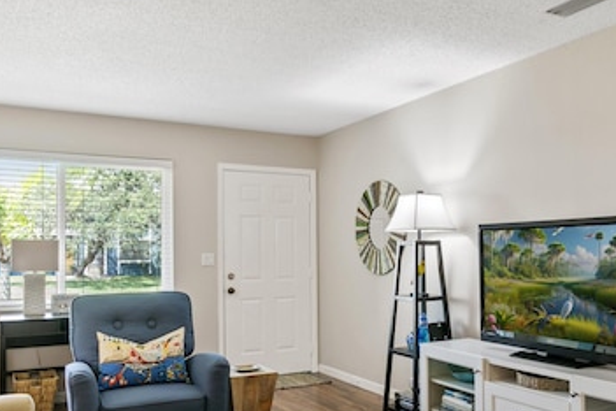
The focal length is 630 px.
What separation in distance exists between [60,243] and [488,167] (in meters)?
3.52

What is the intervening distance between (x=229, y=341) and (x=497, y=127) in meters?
3.25

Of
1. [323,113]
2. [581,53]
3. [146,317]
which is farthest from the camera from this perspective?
[323,113]

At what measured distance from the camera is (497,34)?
11.1 ft

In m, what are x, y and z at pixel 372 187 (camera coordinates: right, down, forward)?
(0.57, -0.16, 5.44)

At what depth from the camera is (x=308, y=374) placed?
6128mm

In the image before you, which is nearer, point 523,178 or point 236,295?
point 523,178

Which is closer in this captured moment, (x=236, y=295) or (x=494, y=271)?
(x=494, y=271)

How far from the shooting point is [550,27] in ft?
10.7

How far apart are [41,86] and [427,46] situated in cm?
274

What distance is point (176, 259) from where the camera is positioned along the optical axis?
5.77 metres

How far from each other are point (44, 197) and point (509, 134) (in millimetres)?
3753

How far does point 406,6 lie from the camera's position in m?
3.04

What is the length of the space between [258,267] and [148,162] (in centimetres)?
140

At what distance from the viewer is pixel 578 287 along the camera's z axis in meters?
3.03

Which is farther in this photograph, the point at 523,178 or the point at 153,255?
the point at 153,255

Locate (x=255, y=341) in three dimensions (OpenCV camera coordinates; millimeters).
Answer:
(-485, 1290, 6046)

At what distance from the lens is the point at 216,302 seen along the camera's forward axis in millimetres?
5903

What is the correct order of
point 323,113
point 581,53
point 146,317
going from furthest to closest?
point 323,113 → point 146,317 → point 581,53

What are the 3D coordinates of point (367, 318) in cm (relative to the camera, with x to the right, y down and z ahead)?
(53, 98, 546)

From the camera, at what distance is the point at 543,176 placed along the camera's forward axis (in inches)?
144

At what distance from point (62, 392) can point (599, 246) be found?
4.27 meters

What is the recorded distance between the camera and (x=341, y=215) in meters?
5.97
